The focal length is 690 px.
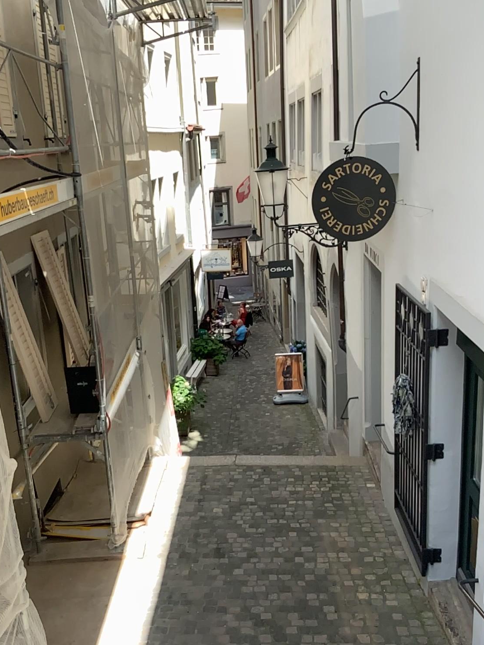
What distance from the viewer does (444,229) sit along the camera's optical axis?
4.17 metres

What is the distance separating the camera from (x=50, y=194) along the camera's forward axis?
4320mm

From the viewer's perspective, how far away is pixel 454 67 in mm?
3829

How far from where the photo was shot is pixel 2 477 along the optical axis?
3.04 m

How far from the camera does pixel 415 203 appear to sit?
15.6 ft

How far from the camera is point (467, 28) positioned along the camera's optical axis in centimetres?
359

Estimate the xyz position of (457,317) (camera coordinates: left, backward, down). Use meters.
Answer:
(-1.31, -4.22, -0.03)

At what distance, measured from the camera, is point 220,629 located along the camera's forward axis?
487cm

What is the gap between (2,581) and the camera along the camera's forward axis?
309 centimetres

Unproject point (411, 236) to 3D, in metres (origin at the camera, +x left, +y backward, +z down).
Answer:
(-1.20, -4.93, -0.60)

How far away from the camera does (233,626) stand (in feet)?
16.1
